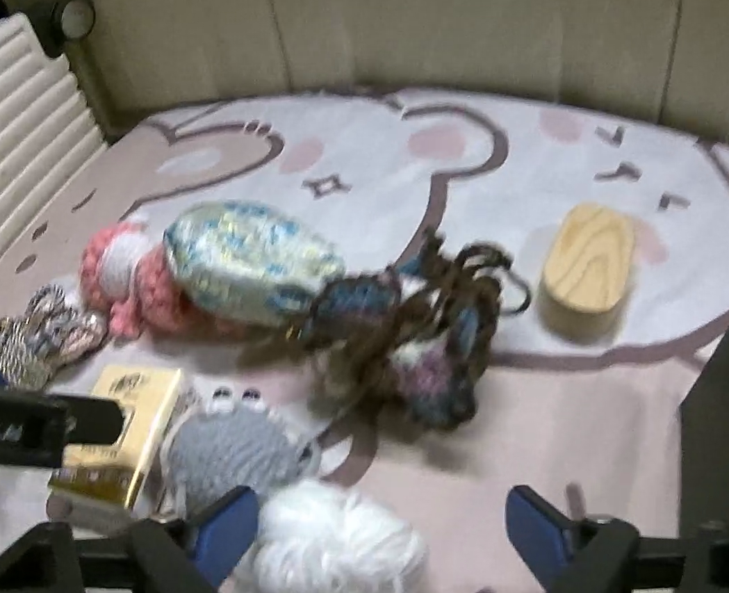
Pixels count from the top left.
If I'm looking through this camera, how far away is the surface at (375,308) in centimeters?
Answer:
20.6 centimeters
What is the distance between the camera and the surface at (151,113) in centimeters?
Answer:
56.9 centimeters
Is the surface at (367,183) more in the foreground than the surface at (110,505)? (yes/no)
Answer:
no
